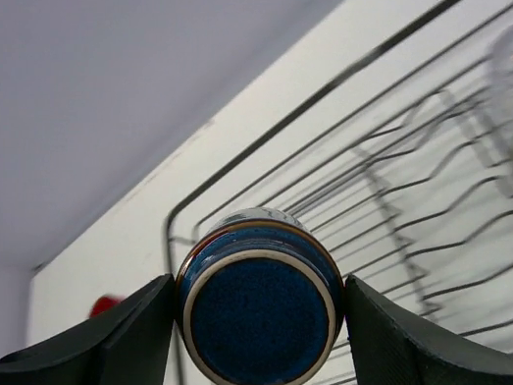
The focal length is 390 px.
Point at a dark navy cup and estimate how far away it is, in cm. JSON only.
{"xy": [261, 285], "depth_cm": 12.0}
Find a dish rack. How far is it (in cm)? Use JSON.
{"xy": [401, 182], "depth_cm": 38.3}
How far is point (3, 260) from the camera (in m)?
0.917
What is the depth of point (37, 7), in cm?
45.2
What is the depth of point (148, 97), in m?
0.597
